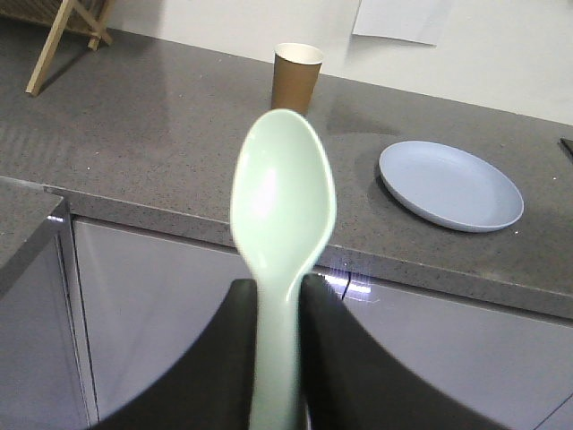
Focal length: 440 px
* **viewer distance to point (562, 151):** 91.7 cm
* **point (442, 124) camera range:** 92.6 cm
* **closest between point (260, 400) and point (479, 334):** Point (260, 400)
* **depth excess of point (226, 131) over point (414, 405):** 69.1 cm
